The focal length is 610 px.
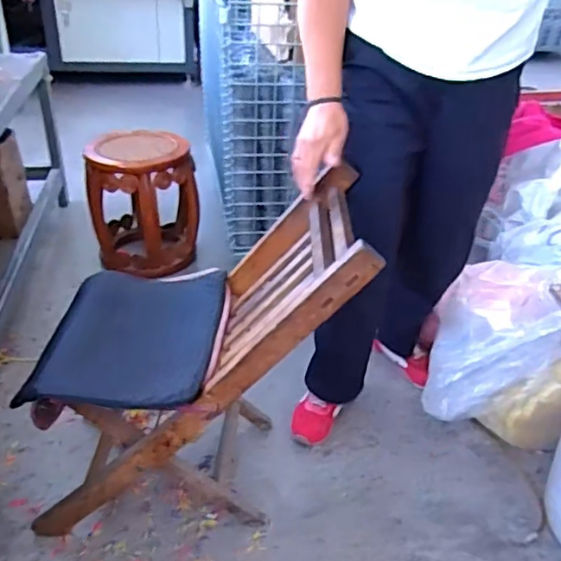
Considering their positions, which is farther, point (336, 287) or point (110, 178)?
point (110, 178)

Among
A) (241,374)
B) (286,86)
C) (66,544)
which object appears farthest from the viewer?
(286,86)

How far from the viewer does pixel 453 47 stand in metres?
0.95

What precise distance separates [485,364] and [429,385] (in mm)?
128

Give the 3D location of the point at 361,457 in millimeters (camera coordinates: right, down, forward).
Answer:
(174, 380, 1298)

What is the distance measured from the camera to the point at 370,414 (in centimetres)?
140.0

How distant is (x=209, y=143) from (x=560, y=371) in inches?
64.83

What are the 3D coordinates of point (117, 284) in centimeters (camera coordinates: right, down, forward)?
(-32.5, 0.9, 121.4)

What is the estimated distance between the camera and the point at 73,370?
974mm

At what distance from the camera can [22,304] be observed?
5.603 ft

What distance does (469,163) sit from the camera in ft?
3.67

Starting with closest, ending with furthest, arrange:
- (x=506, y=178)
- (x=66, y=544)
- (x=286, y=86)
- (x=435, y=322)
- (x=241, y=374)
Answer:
(x=241, y=374) < (x=66, y=544) < (x=435, y=322) < (x=286, y=86) < (x=506, y=178)

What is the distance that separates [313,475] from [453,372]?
0.37 m

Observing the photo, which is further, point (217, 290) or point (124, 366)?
point (217, 290)

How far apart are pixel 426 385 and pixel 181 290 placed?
57.0 cm

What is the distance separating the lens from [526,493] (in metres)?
1.24

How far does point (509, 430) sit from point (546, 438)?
2.86 inches

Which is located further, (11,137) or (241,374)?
(11,137)

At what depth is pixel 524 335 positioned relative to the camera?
124.5cm

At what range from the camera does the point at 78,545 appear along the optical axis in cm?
112.3

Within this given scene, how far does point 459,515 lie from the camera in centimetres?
119.5

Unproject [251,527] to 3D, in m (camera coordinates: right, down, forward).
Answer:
(-0.054, 0.468, 1.147)

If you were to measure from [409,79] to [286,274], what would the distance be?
37.8 centimetres
